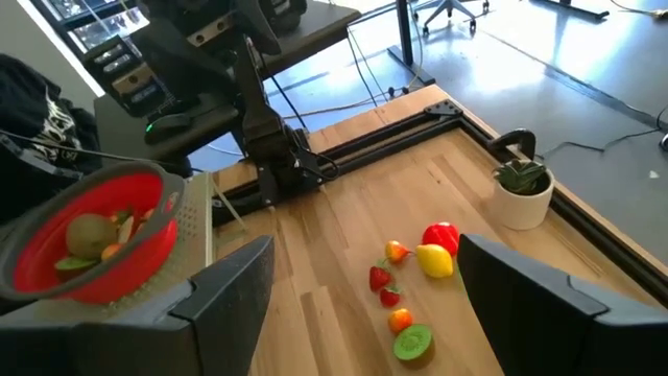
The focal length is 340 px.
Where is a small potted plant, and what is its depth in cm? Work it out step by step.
Location: (525, 181)
Edges: (518, 229), (525, 160)
Span in pixels = √((525 - 518)² + (229 - 160)²) = 69 px
Physical span ≈ 10.2 cm
Depth = focal length × physical span / span in pixels = 340 × 10.2 / 69 = 50.3 cm
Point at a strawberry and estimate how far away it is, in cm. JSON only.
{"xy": [390, 296], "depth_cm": 46.3}
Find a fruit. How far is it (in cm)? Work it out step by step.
Location: (434, 259)
Edges: (434, 244), (434, 277)
Span in pixels = 277 - 244 = 33 px
Physical span ≈ 4.4 cm
Depth = focal length × physical span / span in pixels = 340 × 4.4 / 33 = 45.3 cm
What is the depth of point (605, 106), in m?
1.857
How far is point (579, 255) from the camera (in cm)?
45.0
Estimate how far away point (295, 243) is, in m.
0.590
